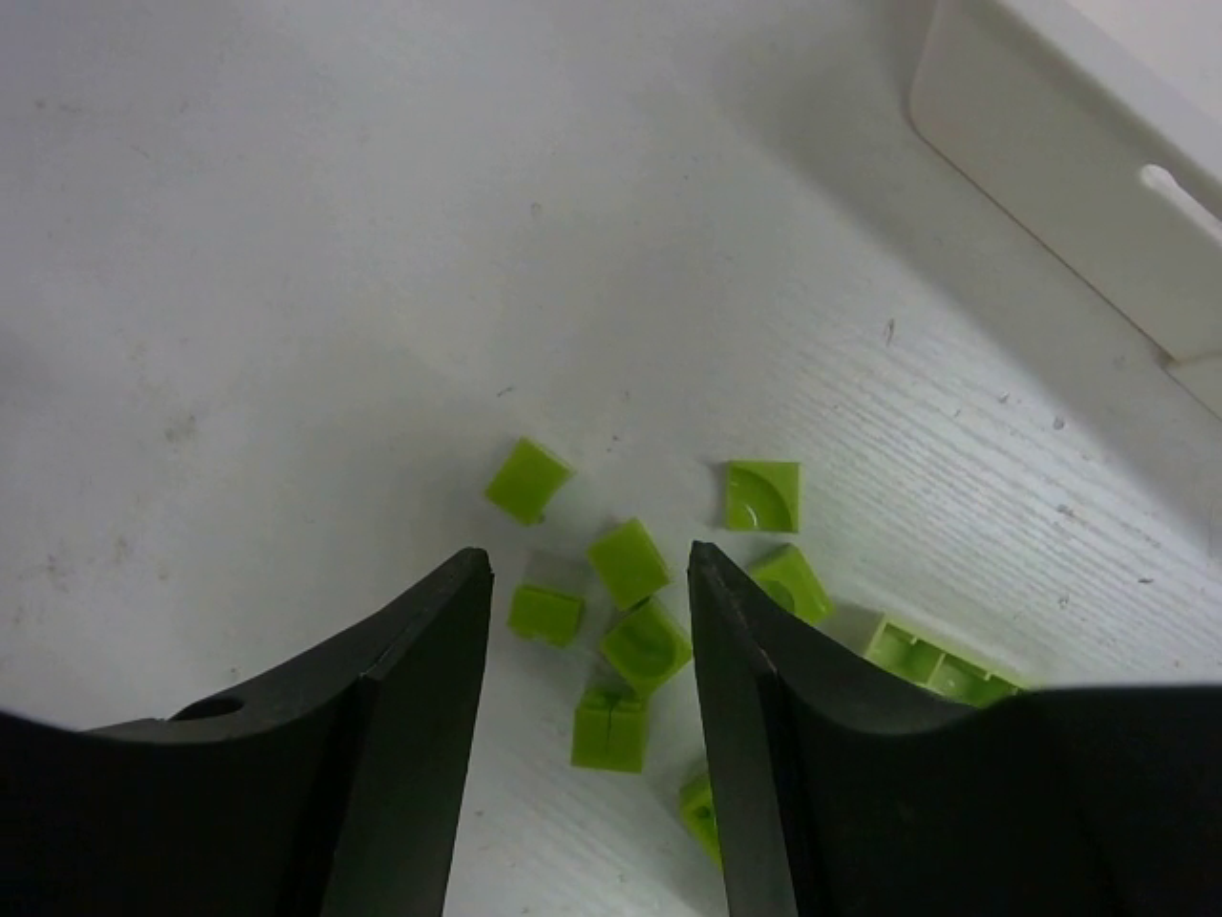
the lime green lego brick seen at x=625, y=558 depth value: 173mm.
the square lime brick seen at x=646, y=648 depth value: 171mm.
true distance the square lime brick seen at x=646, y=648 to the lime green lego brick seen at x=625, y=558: 21mm.
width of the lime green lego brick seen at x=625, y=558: 14mm.
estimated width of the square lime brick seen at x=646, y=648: 16mm.
